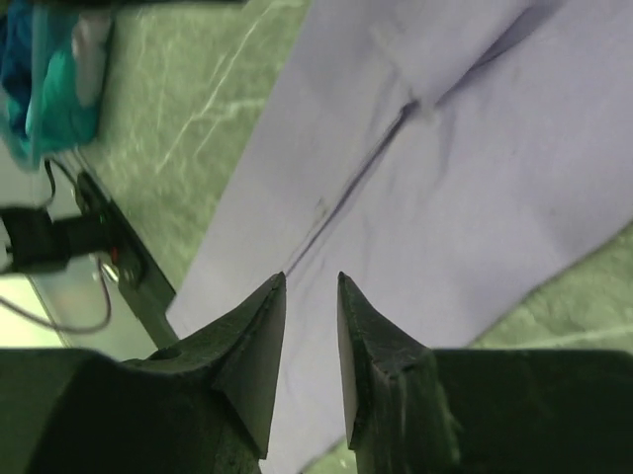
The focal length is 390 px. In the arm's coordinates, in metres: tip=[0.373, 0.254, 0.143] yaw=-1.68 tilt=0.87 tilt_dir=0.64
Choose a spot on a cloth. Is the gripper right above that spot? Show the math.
Cloth: at (501, 182)
Where the gripper would land: (445, 221)
Error right in the picture ≈ 0.031 m
Error up in the picture ≈ 0.028 m
Picture right, in the arm's axes = (cos(yaw), sin(yaw)) = (cos(-1.68), sin(-1.68)) = (-0.109, -0.994)
Picture up, in the arm's axes = (-sin(yaw), cos(yaw)) = (0.994, -0.109)
Move = error right × picture right + error up × picture up = 0.031 × (-0.109, -0.994) + 0.028 × (0.994, -0.109) = (0.024, -0.034) m
Target = tip + move = (0.373, 0.254) + (0.024, -0.034) = (0.397, 0.220) m
Length of the move = √(0.024² + (-0.034)²) = 0.042 m
Lined up (within 0.02 m)? 0.042 ≥ 0.02, so no
